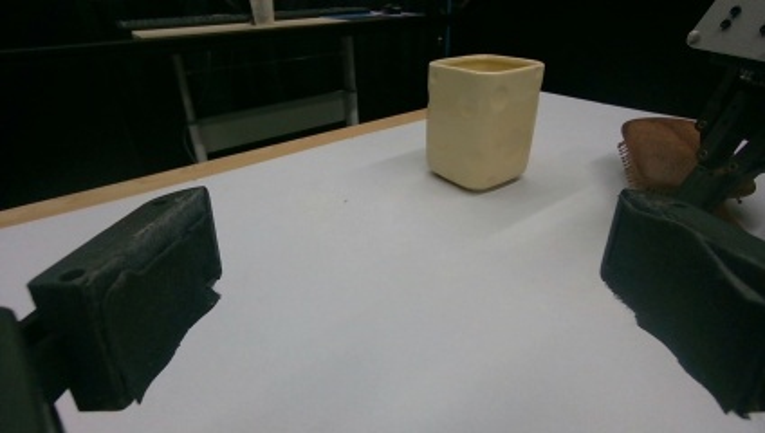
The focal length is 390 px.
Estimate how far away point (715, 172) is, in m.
0.264
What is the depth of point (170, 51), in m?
1.023
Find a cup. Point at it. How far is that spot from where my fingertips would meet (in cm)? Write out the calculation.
Where the fingertips would meet: at (417, 223), depth ≈ 11.2 cm
Cup: at (484, 85), depth ≈ 31.8 cm
Ahead = object depth - fingertip depth = 31.8 - 11.2 = 20.6 cm
Right of the fingertips ≈ 7.3 cm
Down from the fingertips ≈ -10.9 cm
Distance = sqrt(ahead^2 + right^2 + down^2) = sqrt(20.6^2 + 7.3^2 + (-10.9)^2) = 24.4 cm
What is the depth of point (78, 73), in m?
1.327
